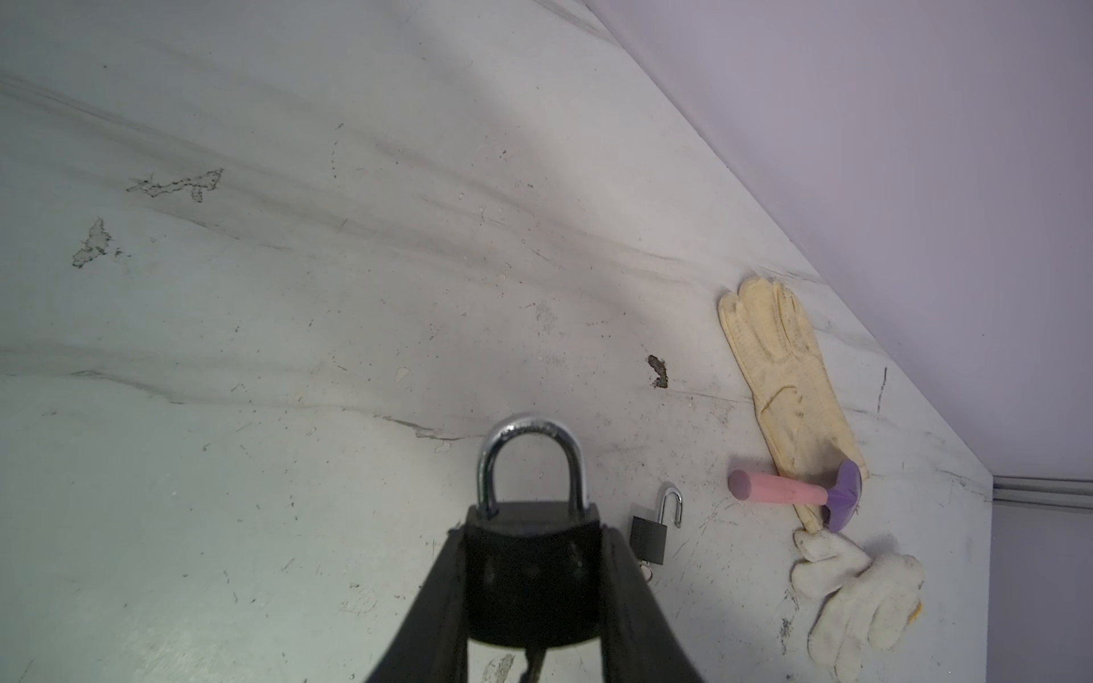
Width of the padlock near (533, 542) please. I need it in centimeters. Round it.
It's about 3 cm across.
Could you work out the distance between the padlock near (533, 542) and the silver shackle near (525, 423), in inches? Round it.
1 in
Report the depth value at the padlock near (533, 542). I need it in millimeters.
Around 81 mm.
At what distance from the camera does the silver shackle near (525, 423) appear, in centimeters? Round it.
Somewhere near 9 cm.
